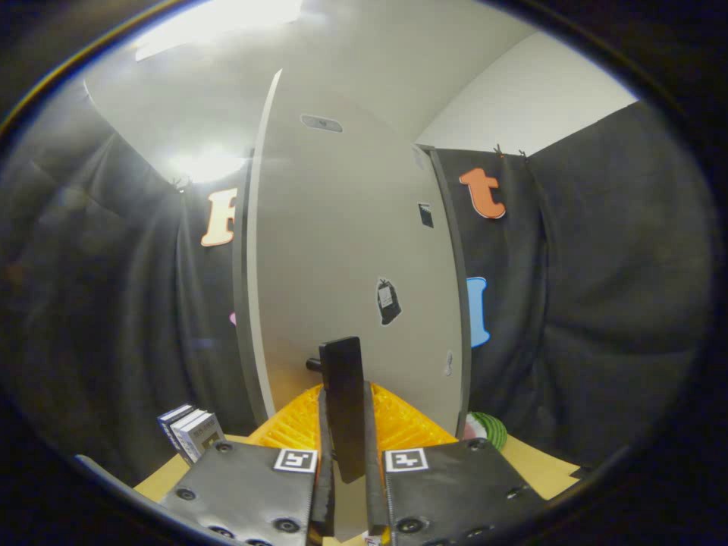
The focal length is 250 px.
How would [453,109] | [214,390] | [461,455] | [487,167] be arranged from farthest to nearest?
1. [453,109]
2. [487,167]
3. [214,390]
4. [461,455]

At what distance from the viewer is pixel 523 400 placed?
785 millimetres

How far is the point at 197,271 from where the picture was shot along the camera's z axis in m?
0.821

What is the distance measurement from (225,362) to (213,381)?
120 millimetres

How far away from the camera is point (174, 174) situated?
0.831 meters

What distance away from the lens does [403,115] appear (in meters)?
1.689

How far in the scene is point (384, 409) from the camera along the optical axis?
0.110m

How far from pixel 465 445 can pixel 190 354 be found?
3.400 feet

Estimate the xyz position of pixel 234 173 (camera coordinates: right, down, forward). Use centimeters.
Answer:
(-58.8, -53.5, 94.9)

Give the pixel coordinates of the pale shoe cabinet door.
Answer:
(349, 250)

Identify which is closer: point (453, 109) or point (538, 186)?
point (538, 186)

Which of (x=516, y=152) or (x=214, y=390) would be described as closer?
(x=214, y=390)

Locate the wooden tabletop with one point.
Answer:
(535, 464)

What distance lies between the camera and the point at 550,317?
2.614ft

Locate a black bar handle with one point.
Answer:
(342,372)

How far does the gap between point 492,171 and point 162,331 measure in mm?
1525

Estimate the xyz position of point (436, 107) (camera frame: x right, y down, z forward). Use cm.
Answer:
(60.6, -156.9, 153.9)

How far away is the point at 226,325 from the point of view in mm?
790

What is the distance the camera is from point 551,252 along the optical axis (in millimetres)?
818

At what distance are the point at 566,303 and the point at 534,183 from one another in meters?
0.618
